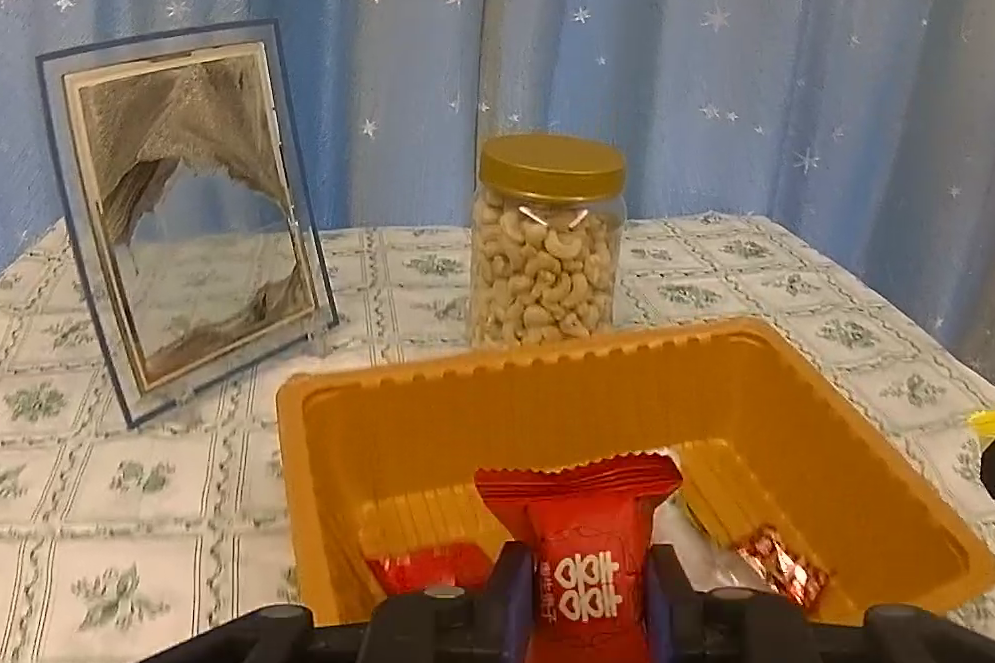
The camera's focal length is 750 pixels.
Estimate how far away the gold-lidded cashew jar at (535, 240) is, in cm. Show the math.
Actual size ≈ 9.4 cm
Endpoints: (472, 237), (619, 244)
Size in pixels = √((619 − 472)² + (244 − 237)²) = 147 px
Distance from the camera = focal length × actual size ÷ size in pixels = 750 × 9.4 ÷ 147 = 48.0 cm
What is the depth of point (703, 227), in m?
0.76
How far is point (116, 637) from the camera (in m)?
0.27
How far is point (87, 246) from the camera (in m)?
0.34
